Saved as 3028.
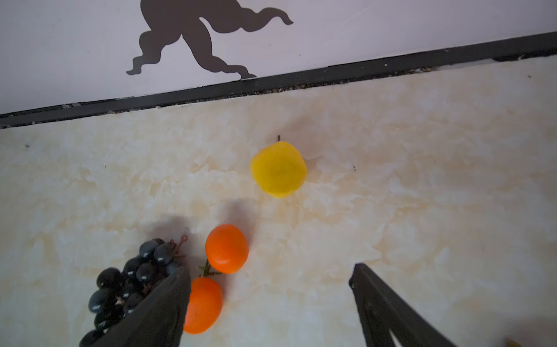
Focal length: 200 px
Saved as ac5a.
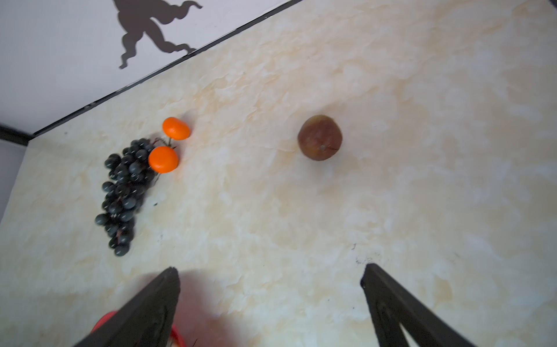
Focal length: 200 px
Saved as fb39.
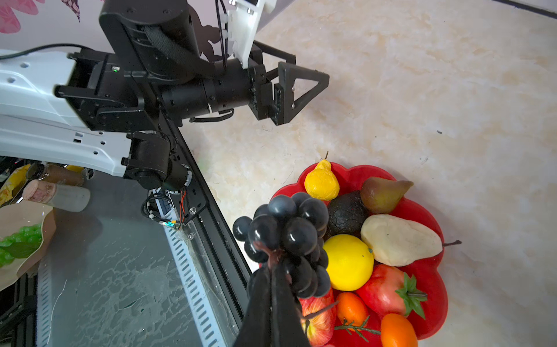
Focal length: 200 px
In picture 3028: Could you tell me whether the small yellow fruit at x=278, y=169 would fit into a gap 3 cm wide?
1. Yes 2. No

2. No

